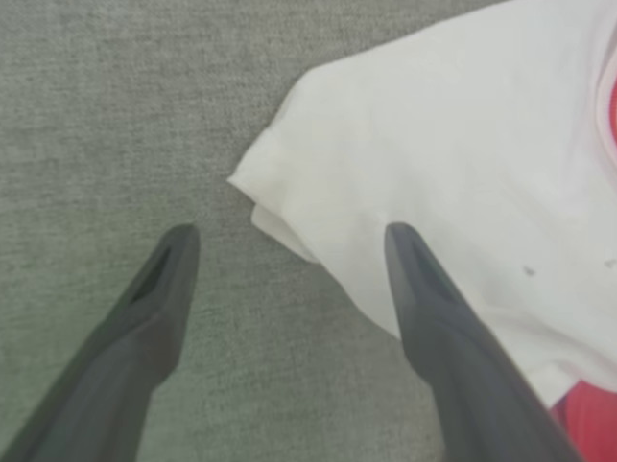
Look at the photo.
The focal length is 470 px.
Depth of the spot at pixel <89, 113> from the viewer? 11.5 cm.
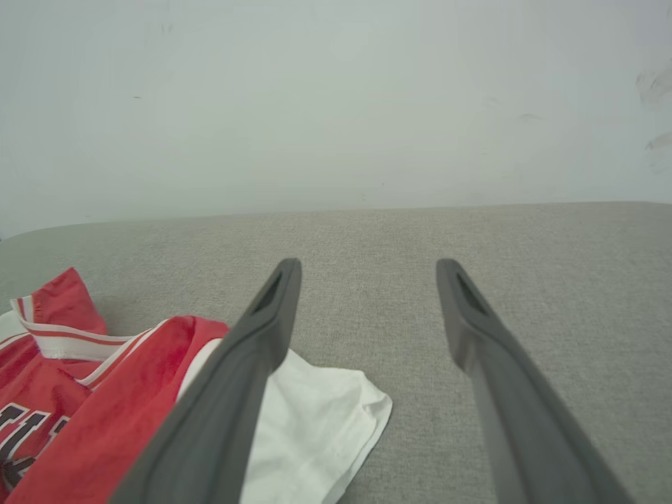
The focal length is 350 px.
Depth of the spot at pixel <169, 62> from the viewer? 55.9 cm.
